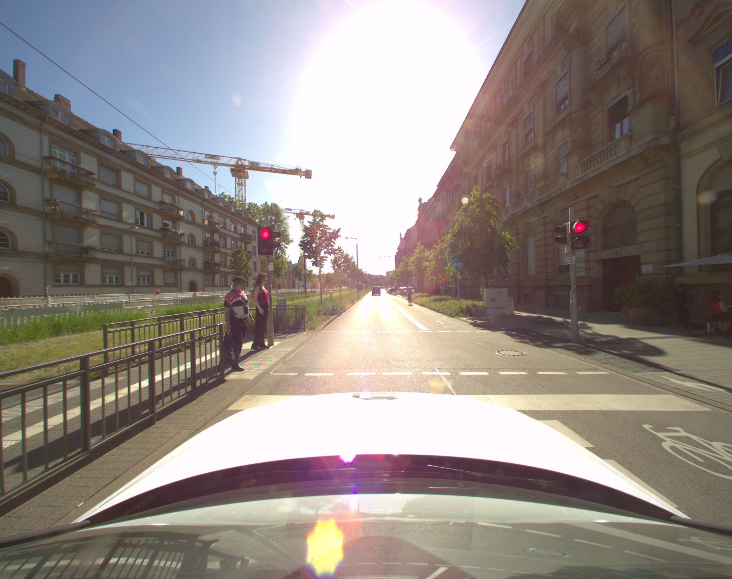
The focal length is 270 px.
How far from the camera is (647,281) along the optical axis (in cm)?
921

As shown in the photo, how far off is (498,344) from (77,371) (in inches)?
364

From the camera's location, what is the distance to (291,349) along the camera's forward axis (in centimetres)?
697

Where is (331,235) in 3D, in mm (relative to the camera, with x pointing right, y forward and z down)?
(-2403, 16476, -3124)

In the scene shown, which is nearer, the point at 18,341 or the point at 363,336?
the point at 363,336

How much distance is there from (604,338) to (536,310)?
26.9ft

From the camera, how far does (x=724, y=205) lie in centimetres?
900

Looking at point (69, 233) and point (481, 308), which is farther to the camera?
point (69, 233)

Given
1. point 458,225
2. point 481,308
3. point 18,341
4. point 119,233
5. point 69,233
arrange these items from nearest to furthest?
point 18,341, point 481,308, point 458,225, point 69,233, point 119,233

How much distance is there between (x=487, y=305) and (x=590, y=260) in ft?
17.0

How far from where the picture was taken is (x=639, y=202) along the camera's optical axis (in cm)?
1071

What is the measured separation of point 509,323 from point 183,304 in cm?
2124

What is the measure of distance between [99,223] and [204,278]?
15.7m

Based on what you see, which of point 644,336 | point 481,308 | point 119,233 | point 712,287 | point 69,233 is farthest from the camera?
point 119,233

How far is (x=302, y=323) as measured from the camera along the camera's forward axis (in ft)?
34.0

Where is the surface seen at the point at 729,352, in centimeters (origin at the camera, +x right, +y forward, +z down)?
(737, 563, 132)

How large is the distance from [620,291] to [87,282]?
120 feet

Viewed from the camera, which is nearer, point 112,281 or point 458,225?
point 458,225

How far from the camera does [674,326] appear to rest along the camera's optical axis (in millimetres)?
8625

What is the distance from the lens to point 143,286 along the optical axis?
1160 inches

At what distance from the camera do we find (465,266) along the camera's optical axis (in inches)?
659

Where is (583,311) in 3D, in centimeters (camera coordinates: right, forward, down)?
(1053, 1356, 113)

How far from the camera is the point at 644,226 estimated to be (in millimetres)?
10478
